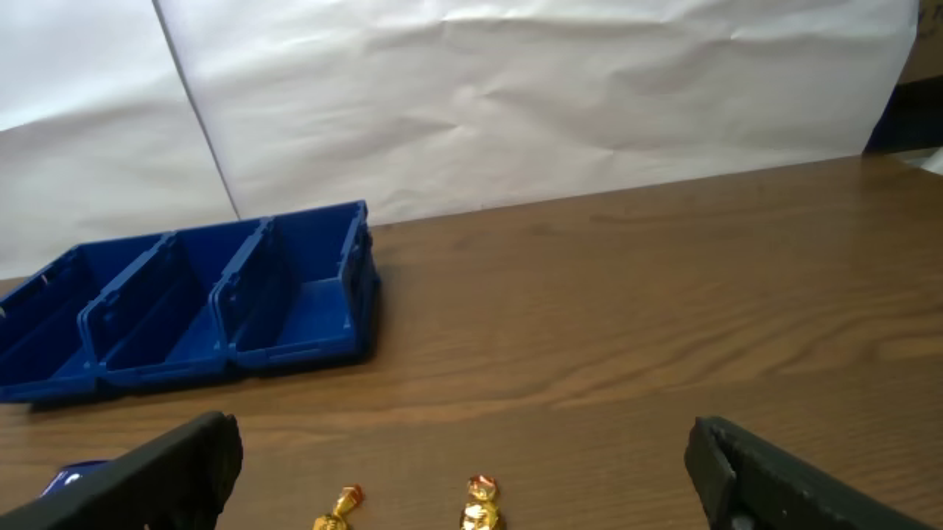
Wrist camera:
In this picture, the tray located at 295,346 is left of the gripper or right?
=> Left
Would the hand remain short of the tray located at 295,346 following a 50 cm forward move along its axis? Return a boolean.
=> False
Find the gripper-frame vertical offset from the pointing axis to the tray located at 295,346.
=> Down 15.0 cm
